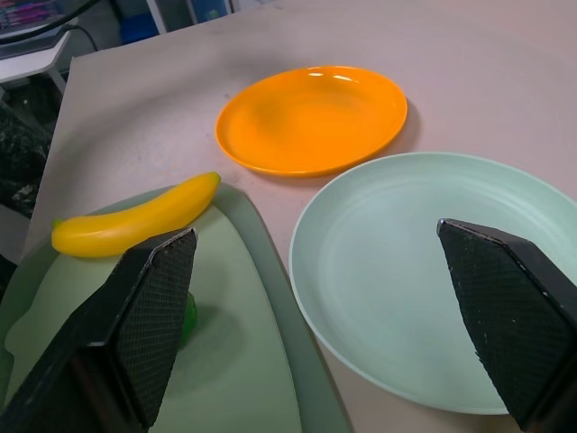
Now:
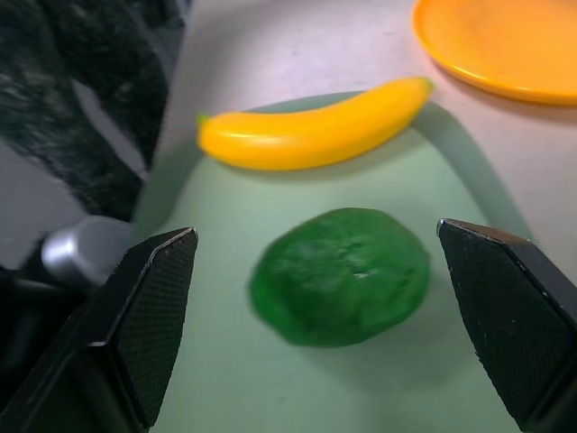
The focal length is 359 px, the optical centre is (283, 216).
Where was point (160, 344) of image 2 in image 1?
on the gripper
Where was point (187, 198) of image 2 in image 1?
[44, 289]
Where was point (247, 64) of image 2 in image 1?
[101, 171]
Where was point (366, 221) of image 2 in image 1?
hidden
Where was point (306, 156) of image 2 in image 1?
[131, 241]
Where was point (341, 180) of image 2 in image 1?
hidden
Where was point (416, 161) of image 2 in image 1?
[215, 230]
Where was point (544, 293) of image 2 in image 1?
on the gripper
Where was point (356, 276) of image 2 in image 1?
hidden
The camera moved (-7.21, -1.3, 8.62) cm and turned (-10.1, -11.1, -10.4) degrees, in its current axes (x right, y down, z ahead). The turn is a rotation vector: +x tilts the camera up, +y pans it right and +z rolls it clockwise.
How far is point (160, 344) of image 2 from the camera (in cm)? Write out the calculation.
In image 1: it moves with the camera, so can't triangulate
Depth by eye: about 7.2 cm
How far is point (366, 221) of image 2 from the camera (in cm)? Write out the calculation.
In image 1: hidden, so can't triangulate
Depth by eye: about 13.8 cm
